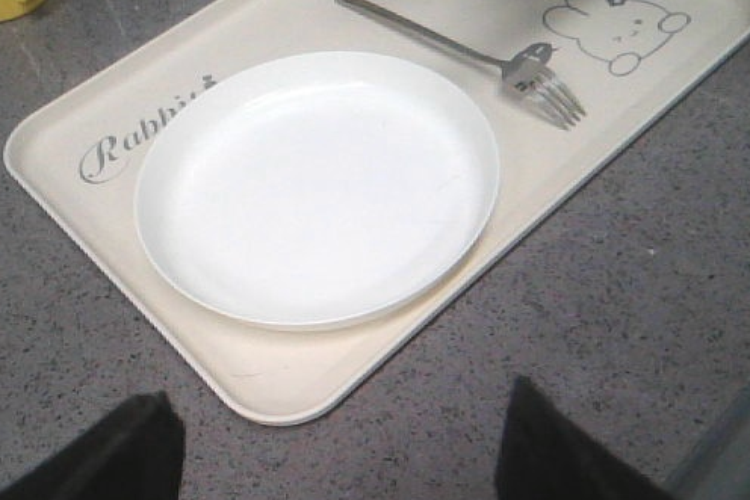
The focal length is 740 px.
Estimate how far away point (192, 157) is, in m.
0.404
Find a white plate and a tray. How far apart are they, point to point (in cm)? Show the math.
White plate: pixel (327, 183), depth ≈ 38.7 cm
Tray: pixel (501, 2), depth ≈ 46.3 cm
Offset in the image plane ≈ 16.2 cm
Depth offset = 46.3 − 38.7 = 7.6 cm
Distance = √(offset in the image plane² + depth offset²) = √(16.2² + 7.6²) = 17.9 cm
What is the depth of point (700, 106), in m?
0.393
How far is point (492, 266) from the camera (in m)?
0.351
